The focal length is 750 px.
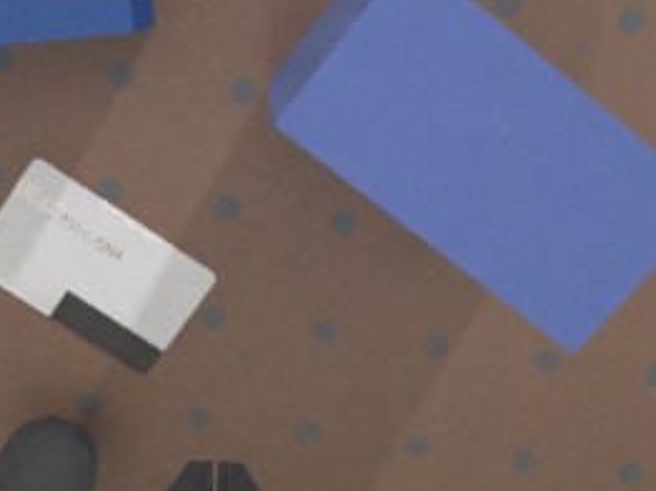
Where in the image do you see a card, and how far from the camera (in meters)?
(91, 266), 0.293 meters

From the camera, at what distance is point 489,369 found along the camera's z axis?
0.325 m

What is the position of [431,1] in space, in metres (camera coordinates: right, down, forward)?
(0.026, -0.062, 0.188)

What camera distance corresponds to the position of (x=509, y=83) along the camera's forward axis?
0.197 meters

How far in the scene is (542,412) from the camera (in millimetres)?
334

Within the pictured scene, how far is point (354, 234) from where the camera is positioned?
11.83 inches

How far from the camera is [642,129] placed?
0.978 ft

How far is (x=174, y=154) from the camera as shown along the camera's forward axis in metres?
0.282

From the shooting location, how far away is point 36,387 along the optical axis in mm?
308

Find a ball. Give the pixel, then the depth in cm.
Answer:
(46, 469), 28.0 cm

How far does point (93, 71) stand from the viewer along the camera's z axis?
26.9cm

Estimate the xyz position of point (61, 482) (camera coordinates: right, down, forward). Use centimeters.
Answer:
(-10.0, 8.8, 28.2)

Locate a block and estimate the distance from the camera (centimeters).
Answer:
(481,146), 20.2 centimeters
